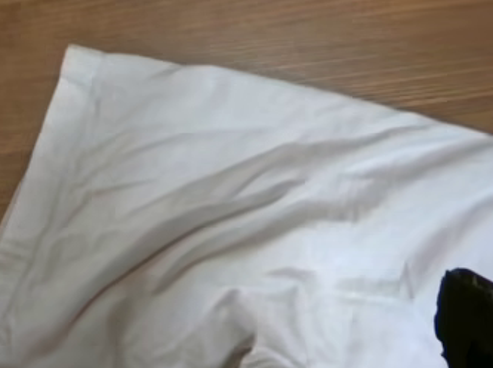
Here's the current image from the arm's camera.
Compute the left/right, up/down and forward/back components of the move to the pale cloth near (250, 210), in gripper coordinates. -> Right by 3.0 centimeters, then down by 15.8 centimeters, then forward by 23.3 centimeters
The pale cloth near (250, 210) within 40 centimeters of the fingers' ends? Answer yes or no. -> Yes
